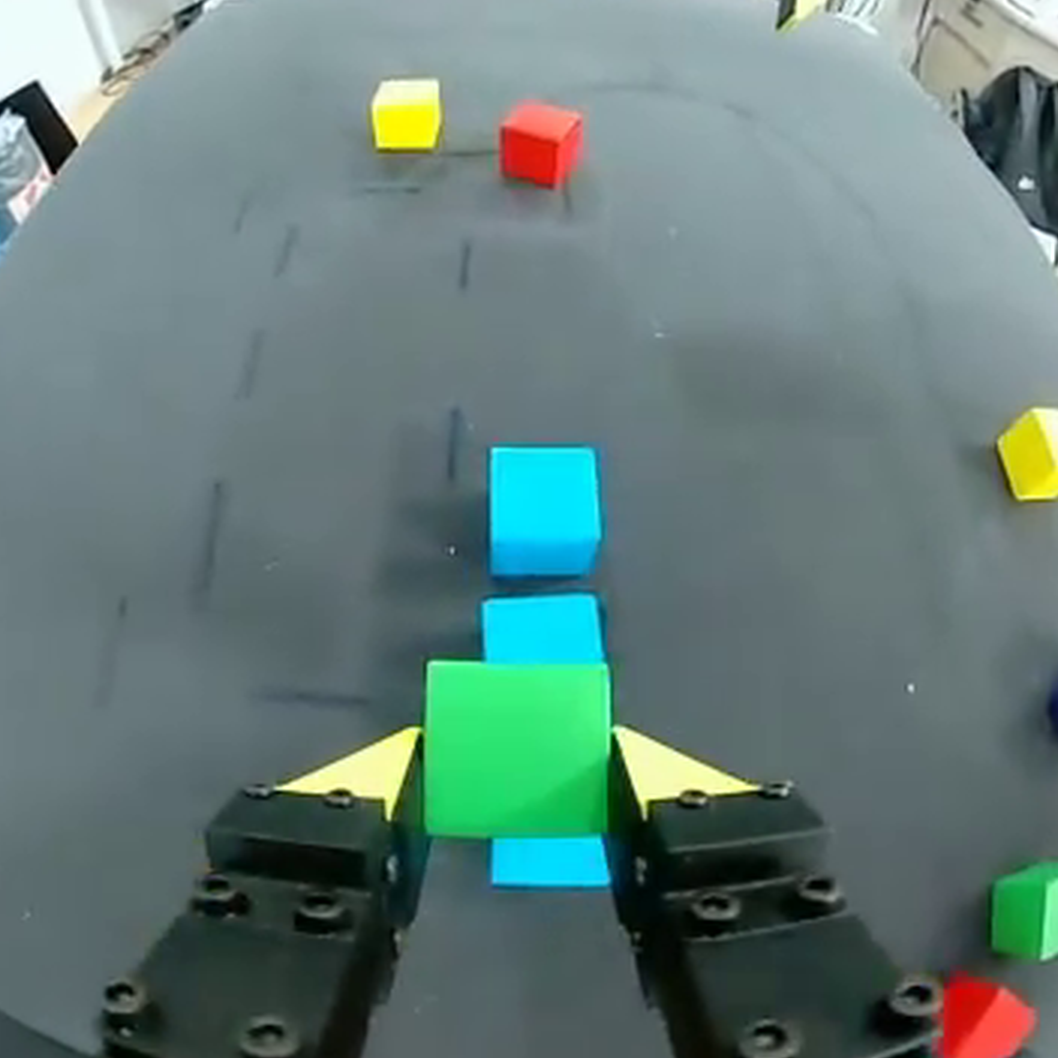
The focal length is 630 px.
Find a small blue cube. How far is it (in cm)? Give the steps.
Position in the image: (542, 491)
Opposite edges: (545, 449), (545, 575)
Span in the image = 575 - 449 = 126 px
Physical span ≈ 3.8 cm
Depth = focal length · physical span / span in the image = 630 · 3.8 / 126 = 19.0 cm
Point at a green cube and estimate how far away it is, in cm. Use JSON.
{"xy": [518, 731], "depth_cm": 9.9}
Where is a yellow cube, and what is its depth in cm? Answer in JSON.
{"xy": [1044, 452], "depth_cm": 19.4}
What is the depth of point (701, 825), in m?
0.069
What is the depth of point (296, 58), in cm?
36.5
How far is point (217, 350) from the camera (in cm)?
23.8
